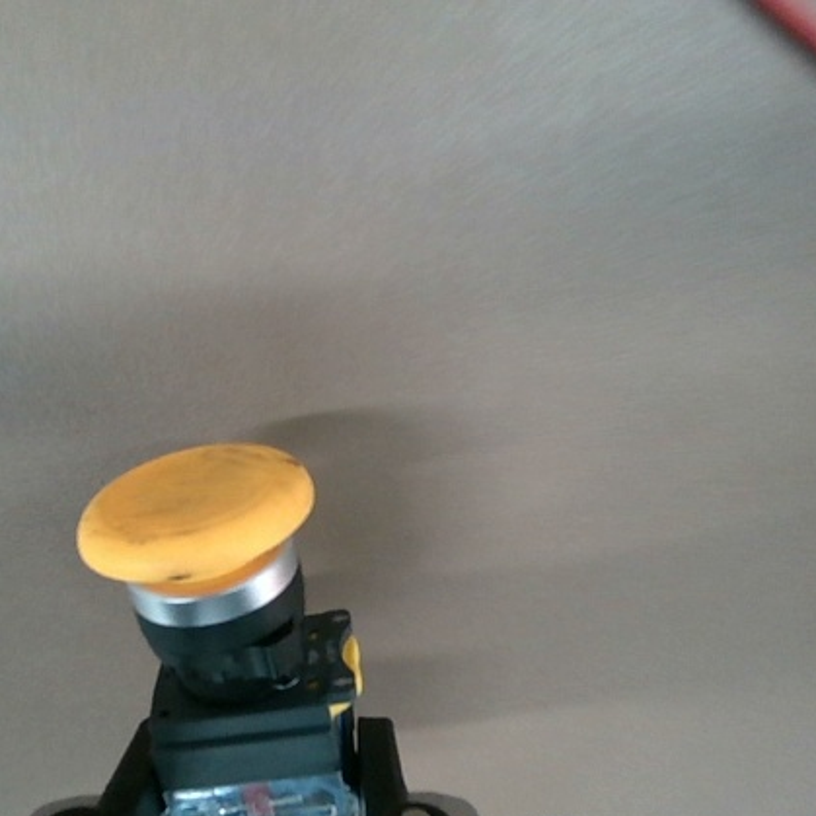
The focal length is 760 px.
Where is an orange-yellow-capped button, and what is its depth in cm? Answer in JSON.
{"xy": [184, 520], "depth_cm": 11.6}
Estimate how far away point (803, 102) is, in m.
0.137
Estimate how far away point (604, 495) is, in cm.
16.6
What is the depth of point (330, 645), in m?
0.143
